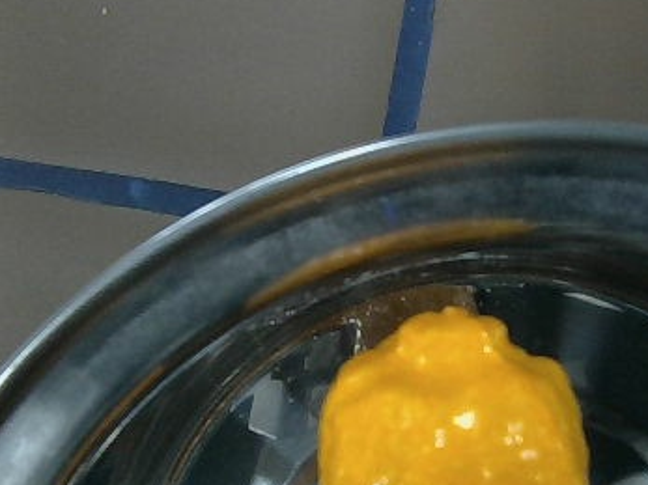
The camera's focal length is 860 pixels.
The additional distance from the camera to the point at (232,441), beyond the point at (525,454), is 3.7 inches.
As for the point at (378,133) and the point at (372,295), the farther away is the point at (378,133).
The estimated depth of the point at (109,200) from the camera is 11.4 inches.
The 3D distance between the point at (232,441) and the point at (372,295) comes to 2.3 inches.
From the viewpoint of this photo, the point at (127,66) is 11.5 inches away.
